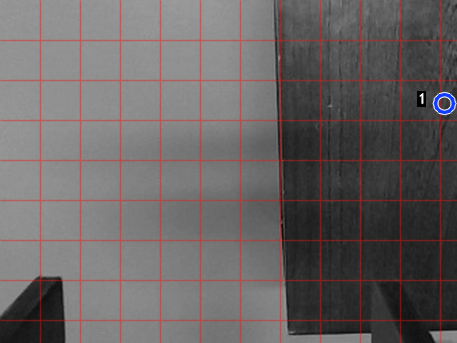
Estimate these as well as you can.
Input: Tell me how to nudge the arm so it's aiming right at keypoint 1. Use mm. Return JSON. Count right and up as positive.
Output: {"right_mm": 155, "up_mm": 36}
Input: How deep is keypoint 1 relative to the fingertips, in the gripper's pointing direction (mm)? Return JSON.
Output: {"estimate_mm": 235}
